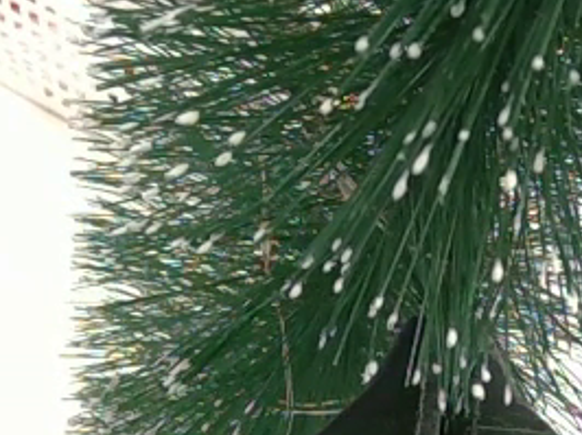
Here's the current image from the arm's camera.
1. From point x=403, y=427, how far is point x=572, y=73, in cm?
about 4.3 cm
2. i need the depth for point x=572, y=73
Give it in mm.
about 86 mm
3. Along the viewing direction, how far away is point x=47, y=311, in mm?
about 404 mm
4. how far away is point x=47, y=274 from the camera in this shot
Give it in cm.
about 41.8 cm
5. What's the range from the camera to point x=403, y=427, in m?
about 0.095 m
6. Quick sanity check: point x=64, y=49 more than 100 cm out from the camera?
no
